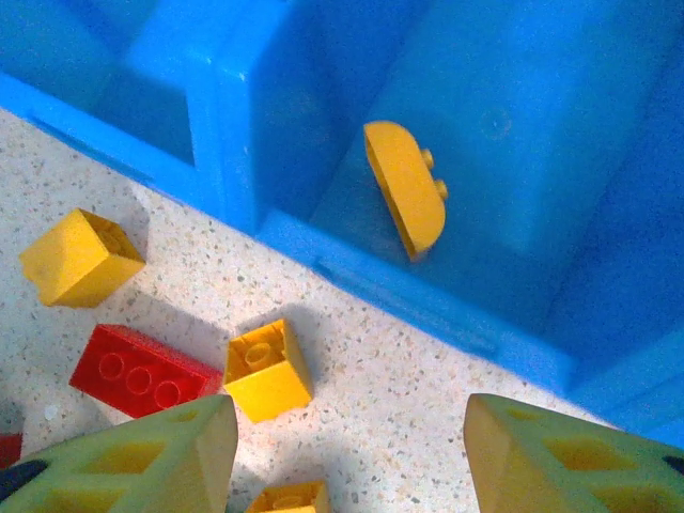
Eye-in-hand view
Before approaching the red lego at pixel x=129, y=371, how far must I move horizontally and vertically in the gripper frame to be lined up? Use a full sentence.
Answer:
The alignment correction needed for the red lego at pixel x=129, y=371 in the gripper's own frame is 10.4 cm left and 6.3 cm down.
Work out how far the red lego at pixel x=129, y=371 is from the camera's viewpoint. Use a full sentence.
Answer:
The depth at the red lego at pixel x=129, y=371 is 19.8 cm.
